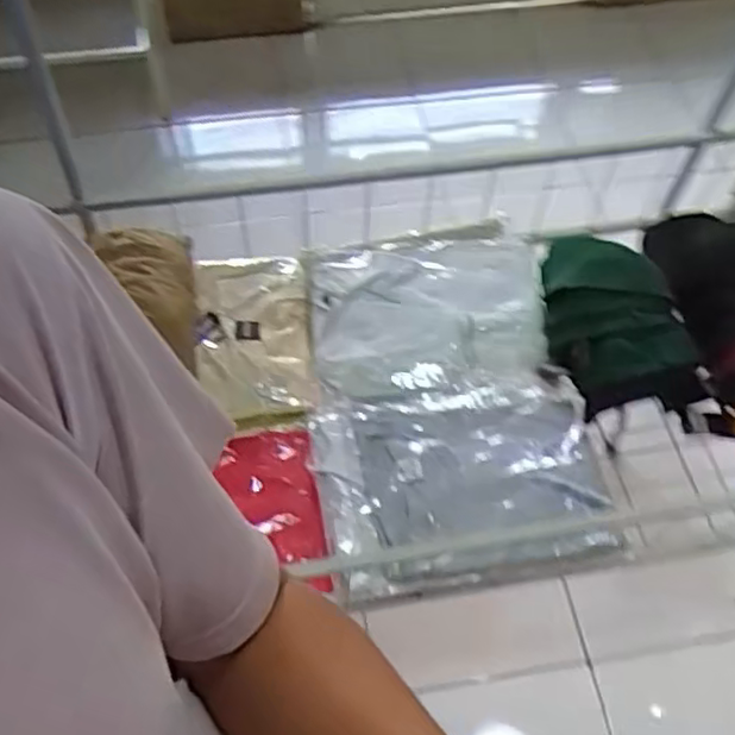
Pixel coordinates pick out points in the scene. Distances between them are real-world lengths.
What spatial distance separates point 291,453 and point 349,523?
0.128 meters

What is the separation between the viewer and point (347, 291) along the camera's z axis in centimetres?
124.2

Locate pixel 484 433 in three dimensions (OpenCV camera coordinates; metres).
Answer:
(0.168, 0.095, 1.114)

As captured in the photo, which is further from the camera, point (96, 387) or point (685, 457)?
point (685, 457)

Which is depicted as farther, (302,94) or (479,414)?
(302,94)

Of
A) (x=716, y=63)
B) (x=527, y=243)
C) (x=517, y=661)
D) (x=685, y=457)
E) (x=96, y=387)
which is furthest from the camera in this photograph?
(x=716, y=63)

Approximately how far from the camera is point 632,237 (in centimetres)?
134.3

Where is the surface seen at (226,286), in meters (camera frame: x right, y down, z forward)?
(-0.220, -0.127, 1.210)

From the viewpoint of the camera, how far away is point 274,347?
1177 millimetres

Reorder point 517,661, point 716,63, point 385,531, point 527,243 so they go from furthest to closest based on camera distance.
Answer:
point 716,63, point 517,661, point 527,243, point 385,531

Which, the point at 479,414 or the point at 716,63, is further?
the point at 716,63

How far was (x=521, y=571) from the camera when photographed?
102.6 centimetres

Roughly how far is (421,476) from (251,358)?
0.311 metres

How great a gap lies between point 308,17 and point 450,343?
57.01 inches

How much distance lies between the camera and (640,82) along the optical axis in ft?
8.406

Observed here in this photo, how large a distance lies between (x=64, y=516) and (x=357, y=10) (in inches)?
88.88

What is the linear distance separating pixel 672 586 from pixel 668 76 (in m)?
1.685

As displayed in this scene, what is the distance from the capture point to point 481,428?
1120 millimetres

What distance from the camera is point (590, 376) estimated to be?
1.150 metres

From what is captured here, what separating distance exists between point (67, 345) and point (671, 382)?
1.033 m

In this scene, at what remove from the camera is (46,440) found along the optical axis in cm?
25.8

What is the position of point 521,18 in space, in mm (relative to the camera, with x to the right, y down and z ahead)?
(501, -1136, 2523)

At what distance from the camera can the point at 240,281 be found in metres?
1.224
